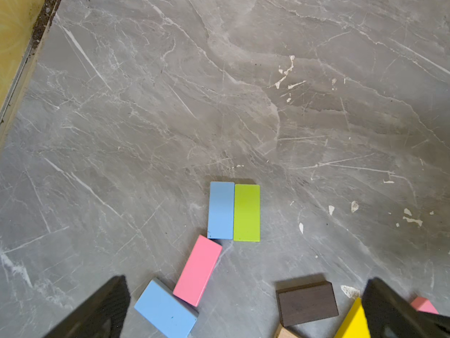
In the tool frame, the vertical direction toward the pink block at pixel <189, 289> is down.
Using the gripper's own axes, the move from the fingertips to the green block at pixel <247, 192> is 0.8cm right, 7.9cm down and 17.3cm forward.
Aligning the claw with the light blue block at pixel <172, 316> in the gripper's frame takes 6.9cm left and 15.9cm down.
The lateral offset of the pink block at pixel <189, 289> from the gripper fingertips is 5.3cm left.
